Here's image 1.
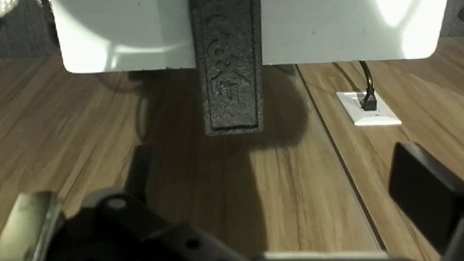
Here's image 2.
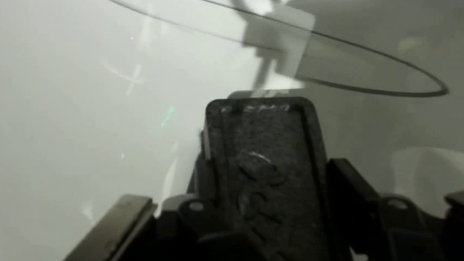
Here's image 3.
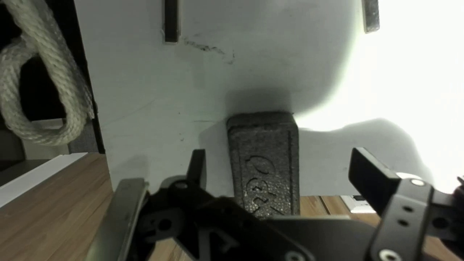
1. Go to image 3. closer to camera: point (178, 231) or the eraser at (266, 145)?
point (178, 231)
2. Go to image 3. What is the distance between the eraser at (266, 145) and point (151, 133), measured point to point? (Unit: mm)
102
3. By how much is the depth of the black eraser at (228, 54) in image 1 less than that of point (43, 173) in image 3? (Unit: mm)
744
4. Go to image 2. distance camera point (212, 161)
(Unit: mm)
155
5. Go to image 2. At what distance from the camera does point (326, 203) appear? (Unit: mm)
155
